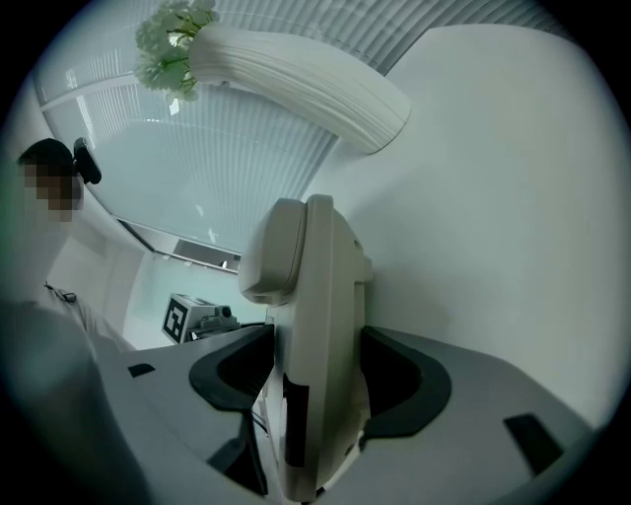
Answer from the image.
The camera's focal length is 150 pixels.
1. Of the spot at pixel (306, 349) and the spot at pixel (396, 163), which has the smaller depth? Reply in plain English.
Between the spot at pixel (306, 349) and the spot at pixel (396, 163), the one that comes first in depth is the spot at pixel (306, 349).
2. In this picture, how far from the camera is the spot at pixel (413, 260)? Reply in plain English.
The spot at pixel (413, 260) lies at roughly 8 centimetres from the camera.
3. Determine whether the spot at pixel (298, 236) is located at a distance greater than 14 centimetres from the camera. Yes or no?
No.
